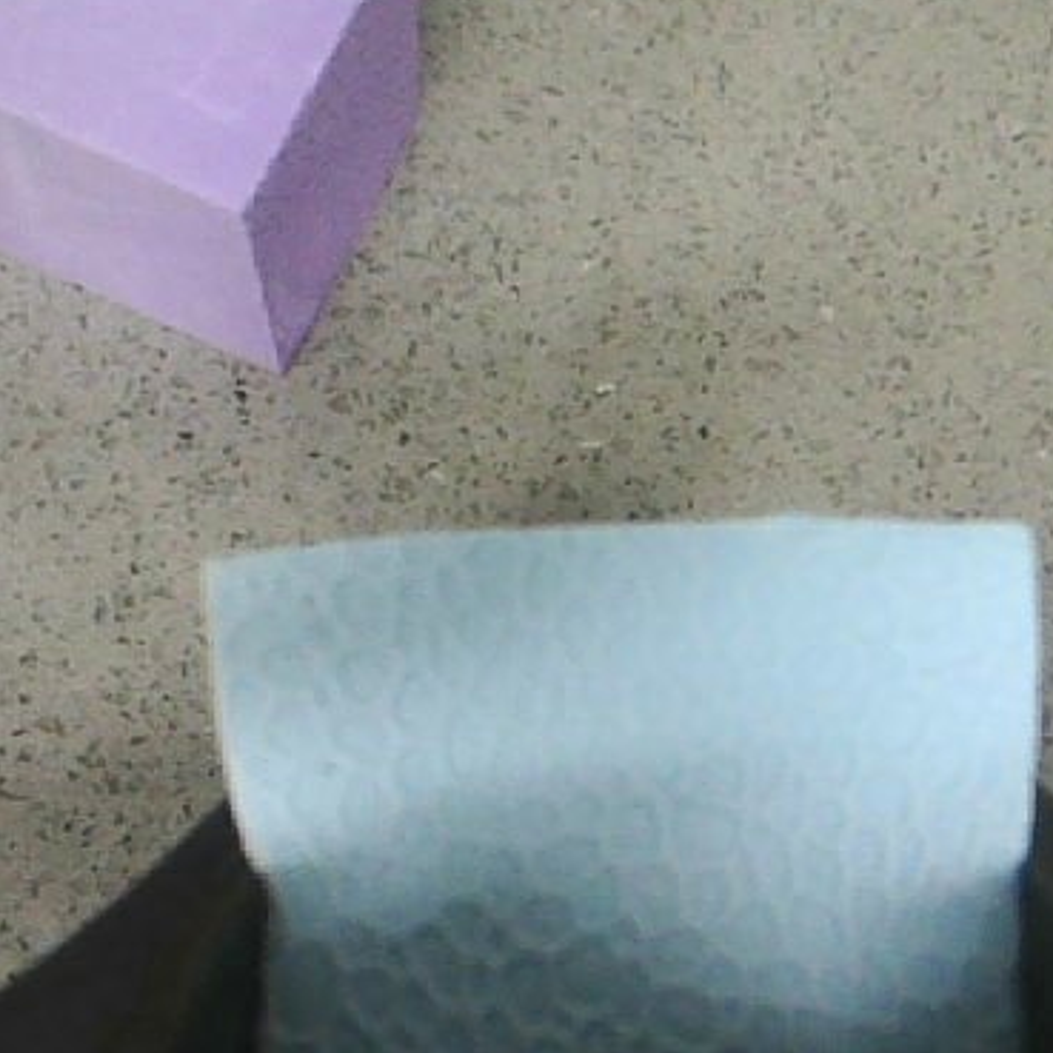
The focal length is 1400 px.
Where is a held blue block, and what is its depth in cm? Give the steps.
Position in the image: (620, 743)
Edge pixels: (272, 900), (1020, 900)
Size in the image = 1020 - 272 = 748 px
True size: about 5.2 cm
Distance = focal length * true size / size in the image = 1400 * 5.2 / 748 = 9.7 cm
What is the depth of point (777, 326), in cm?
26.9
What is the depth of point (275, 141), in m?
0.20
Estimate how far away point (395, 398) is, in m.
0.25
